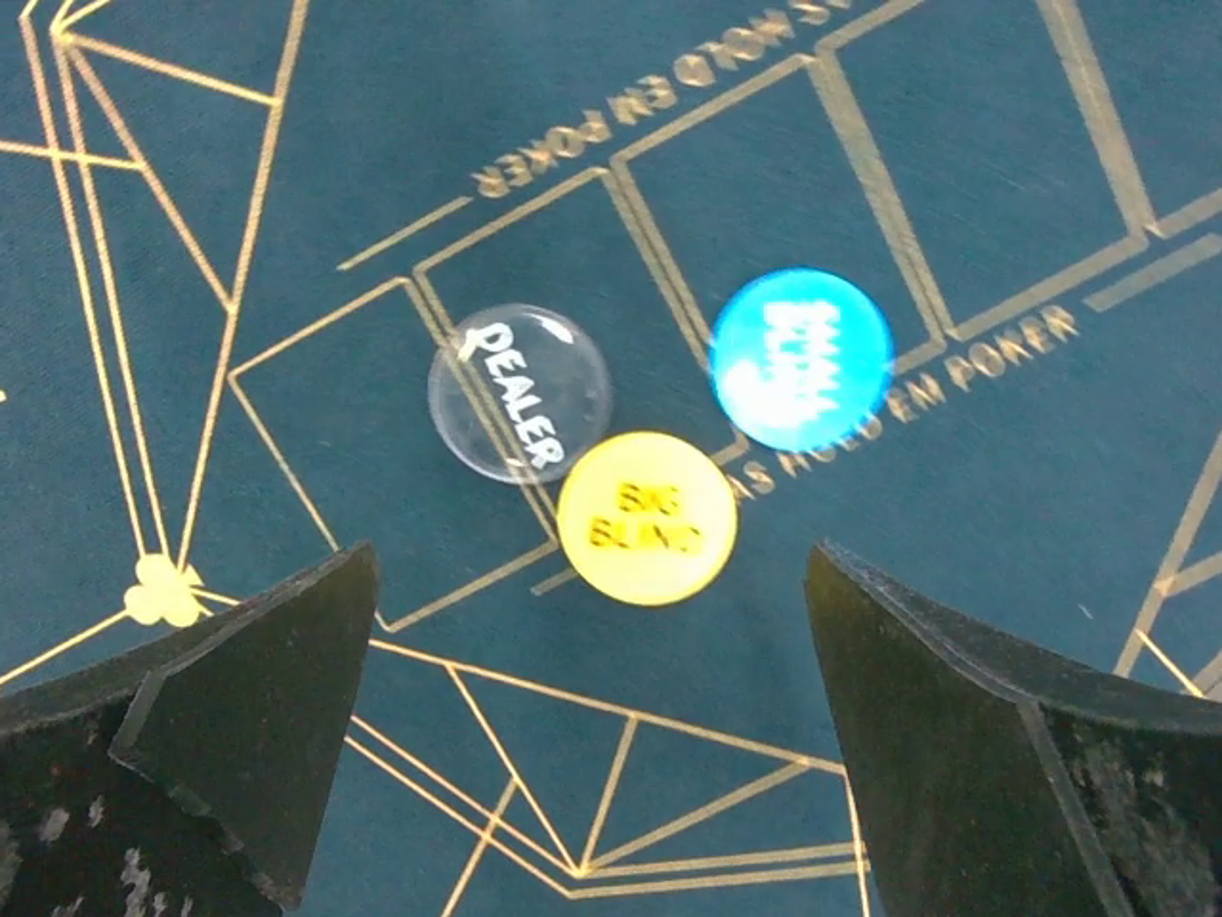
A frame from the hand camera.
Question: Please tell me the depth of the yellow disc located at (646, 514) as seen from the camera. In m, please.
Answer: approx. 0.218 m

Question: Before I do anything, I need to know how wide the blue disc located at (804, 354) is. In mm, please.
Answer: approx. 51 mm

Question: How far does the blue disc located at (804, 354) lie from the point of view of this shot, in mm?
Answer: approx. 213 mm

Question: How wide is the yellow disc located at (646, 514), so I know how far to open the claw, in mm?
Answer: approx. 52 mm

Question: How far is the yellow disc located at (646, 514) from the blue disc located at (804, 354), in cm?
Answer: approx. 6.4 cm

